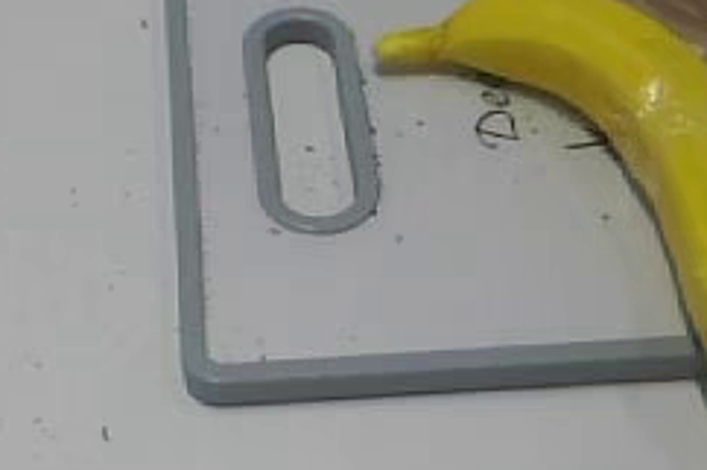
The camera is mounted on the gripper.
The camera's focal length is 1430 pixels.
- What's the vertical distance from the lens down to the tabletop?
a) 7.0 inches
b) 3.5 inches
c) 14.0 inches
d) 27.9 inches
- c
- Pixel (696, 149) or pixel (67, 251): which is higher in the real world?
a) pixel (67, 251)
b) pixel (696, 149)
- b
